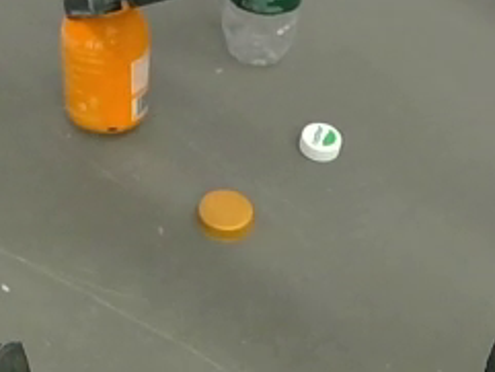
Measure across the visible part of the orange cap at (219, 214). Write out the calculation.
True size ≈ 3.9 cm
Opposite edges: (198, 214), (253, 214)
Size in the image = 253 − 198 = 55 px
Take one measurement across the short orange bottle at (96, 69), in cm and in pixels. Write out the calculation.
True size ≈ 6.0 cm
Opposite edges: (64, 69), (148, 69)
Size in the image = 148 − 64 = 84 px
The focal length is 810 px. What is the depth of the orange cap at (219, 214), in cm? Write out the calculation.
Depth = focal length × true size ÷ size in the image = 810 × 3.9 ÷ 55 = 57.4 cm
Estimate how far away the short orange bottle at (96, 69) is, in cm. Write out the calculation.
Depth = focal length × true size ÷ size in the image = 810 × 6.0 ÷ 84 = 57.9 cm
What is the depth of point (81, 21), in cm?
54.9
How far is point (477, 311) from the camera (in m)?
0.556
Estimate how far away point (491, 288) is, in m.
0.571
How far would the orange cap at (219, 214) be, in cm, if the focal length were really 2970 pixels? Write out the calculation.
Depth = focal length × true size ÷ size in the image = 2970 × 3.9 ÷ 55 = 210.6 cm
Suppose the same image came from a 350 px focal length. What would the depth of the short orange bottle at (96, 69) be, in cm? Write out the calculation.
Depth = focal length × true size ÷ size in the image = 350 × 6.0 ÷ 84 = 25.0 cm
